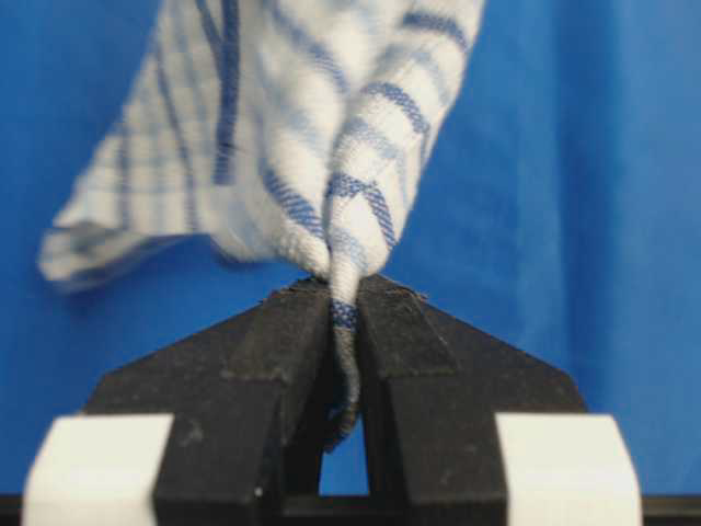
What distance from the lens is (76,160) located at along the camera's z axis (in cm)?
29.1

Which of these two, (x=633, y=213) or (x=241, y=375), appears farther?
(x=633, y=213)

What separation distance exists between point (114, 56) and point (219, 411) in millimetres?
259

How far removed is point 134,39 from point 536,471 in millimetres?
285

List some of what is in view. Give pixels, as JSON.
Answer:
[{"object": "cloth", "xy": [318, 143]}]

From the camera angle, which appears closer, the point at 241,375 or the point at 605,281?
the point at 241,375

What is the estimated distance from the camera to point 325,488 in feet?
0.90

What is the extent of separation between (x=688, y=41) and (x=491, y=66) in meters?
0.09

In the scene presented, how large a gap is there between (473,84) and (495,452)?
0.849ft

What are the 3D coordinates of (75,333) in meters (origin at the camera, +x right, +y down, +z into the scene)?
(-0.105, 0.030, 0.277)

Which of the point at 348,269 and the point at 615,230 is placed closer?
the point at 348,269

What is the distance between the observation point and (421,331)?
112 millimetres

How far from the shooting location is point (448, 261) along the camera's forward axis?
296mm

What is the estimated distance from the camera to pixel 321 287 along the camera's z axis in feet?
0.42

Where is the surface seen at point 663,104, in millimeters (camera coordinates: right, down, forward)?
(146, -69, 312)

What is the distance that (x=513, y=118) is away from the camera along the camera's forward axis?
0.31 metres

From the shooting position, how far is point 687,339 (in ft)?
0.98

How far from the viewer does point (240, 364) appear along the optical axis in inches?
3.68
